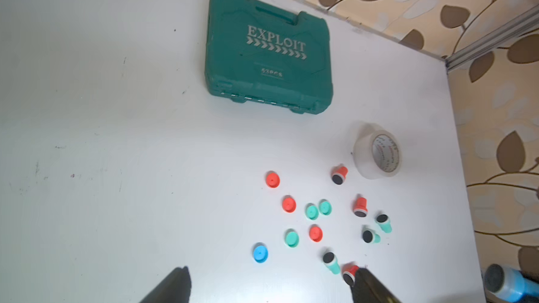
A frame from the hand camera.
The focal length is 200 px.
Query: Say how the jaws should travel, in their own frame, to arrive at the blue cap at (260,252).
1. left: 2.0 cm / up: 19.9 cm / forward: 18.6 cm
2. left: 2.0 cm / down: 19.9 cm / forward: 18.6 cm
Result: 2. left: 2.0 cm / down: 19.9 cm / forward: 18.6 cm
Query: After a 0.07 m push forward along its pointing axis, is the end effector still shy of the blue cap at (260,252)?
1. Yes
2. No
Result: 1. Yes
